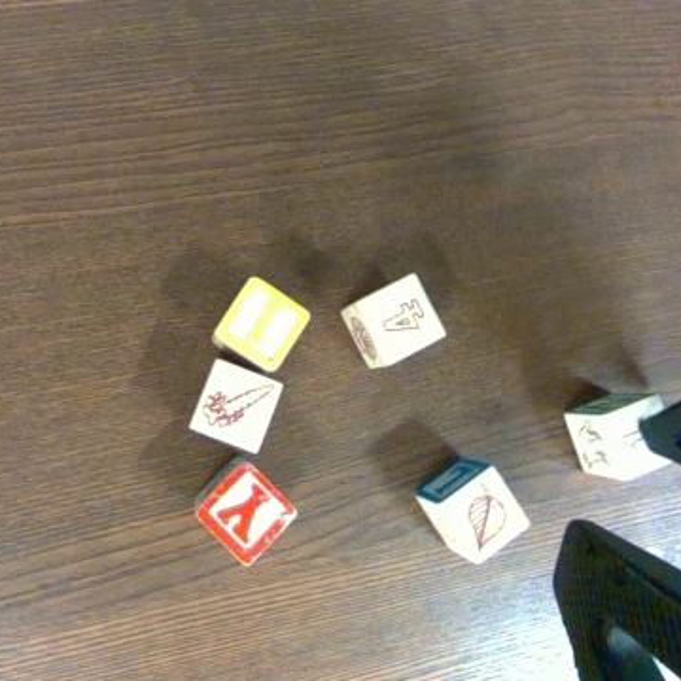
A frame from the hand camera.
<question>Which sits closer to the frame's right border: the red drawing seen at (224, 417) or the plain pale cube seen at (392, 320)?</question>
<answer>The plain pale cube</answer>
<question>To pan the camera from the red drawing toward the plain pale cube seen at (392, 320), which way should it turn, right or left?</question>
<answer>Right</answer>
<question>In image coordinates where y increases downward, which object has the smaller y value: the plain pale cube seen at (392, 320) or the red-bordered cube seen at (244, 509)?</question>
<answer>The plain pale cube</answer>
